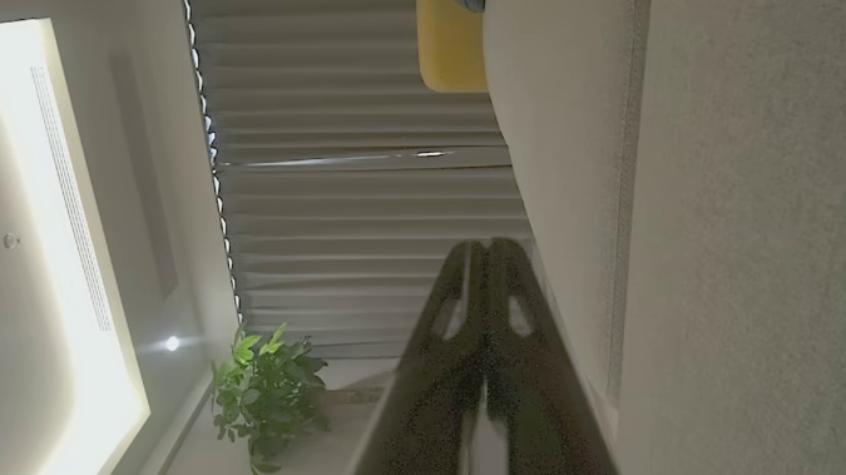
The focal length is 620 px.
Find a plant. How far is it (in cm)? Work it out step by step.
Location: (271, 384)
Edges: (218, 434), (312, 357)
Apparent size = √((312 − 218)² + (434 − 357)²) = 122 px
True size ≈ 71.0 cm
Depth = focal length × true size ÷ apparent size = 620 × 71.0 ÷ 122 = 360.8 cm
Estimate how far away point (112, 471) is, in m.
3.24
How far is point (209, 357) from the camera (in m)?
4.38
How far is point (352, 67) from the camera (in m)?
3.76
